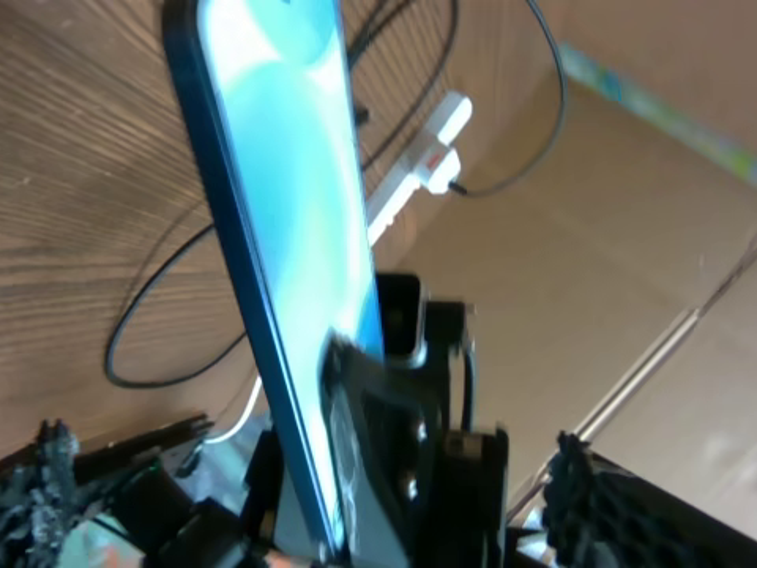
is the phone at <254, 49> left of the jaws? Yep.
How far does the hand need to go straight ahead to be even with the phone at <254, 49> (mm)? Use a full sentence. Along where the gripper points, the separation between its tips and the phone at <254, 49> is 32 mm.
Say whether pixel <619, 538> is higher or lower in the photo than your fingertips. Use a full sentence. Pixel <619, 538> is lower in the photo.
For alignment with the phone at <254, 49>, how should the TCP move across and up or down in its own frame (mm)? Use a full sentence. The sideways and vertical offset from the gripper's axis to the phone at <254, 49> is 11 mm to the left and 70 mm up.
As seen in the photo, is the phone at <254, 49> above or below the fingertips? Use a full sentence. In the photo, the phone at <254, 49> is above the fingertips.
